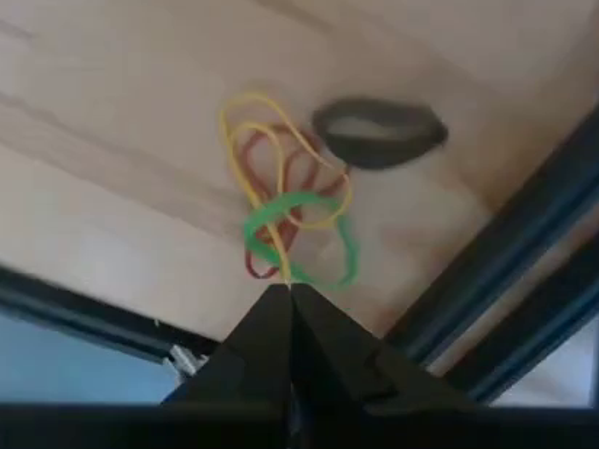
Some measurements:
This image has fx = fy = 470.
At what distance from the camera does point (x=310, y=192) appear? about 22.4 centimeters
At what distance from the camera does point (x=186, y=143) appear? about 20.3 centimeters
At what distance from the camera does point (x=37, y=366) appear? about 27.3 centimeters
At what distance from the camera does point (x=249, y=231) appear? about 23.3 centimeters
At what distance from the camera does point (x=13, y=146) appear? about 19.3 centimeters
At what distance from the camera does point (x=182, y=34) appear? about 17.7 centimeters
